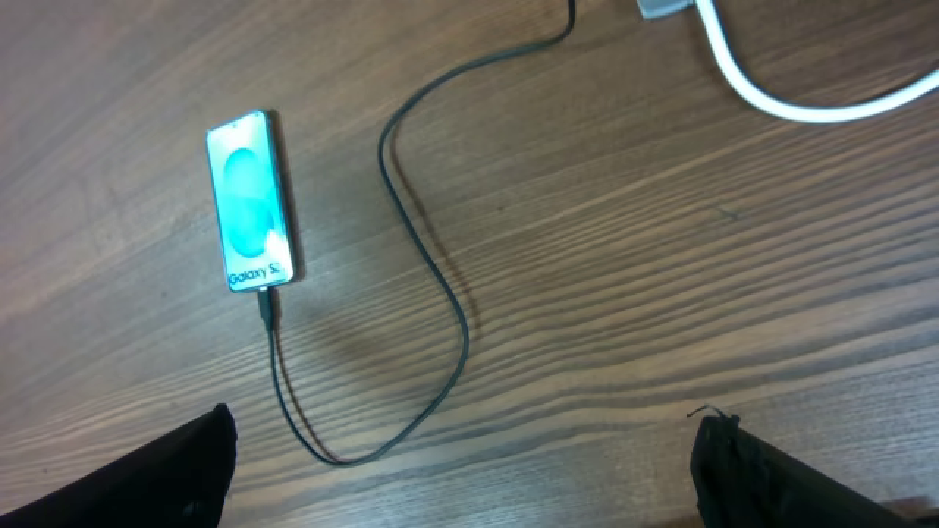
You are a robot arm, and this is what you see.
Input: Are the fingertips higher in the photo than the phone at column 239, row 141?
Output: No.
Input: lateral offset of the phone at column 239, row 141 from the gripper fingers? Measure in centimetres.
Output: Approximately 19.4cm left.
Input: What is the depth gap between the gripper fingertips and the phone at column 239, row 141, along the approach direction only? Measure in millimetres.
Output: 336mm from the fingertips.
